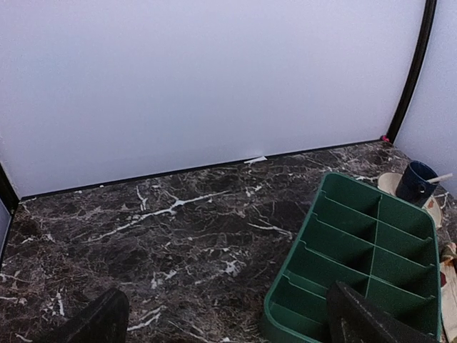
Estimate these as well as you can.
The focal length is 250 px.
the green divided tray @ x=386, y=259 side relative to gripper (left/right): right
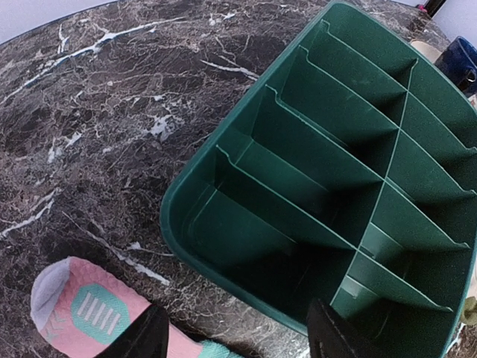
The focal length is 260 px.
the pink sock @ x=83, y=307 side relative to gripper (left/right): left
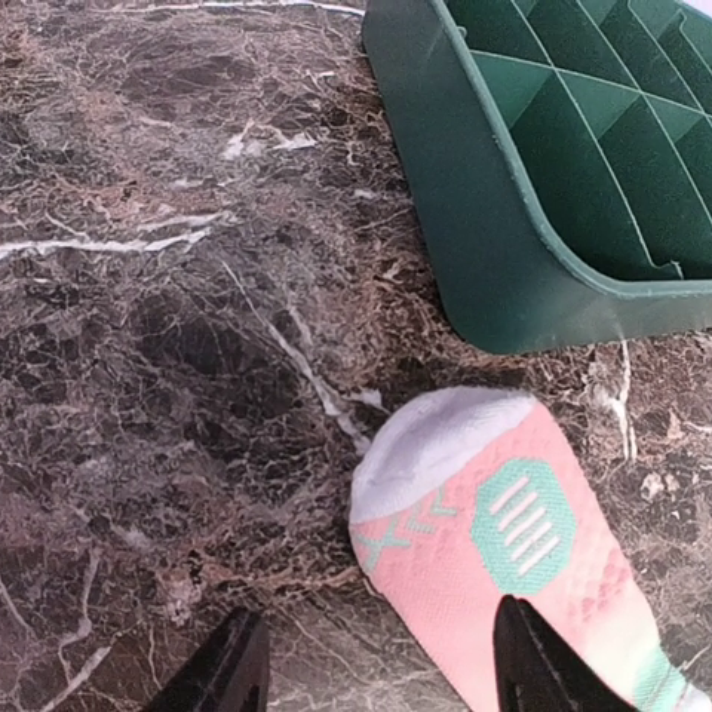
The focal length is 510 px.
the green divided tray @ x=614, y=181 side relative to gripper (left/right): right
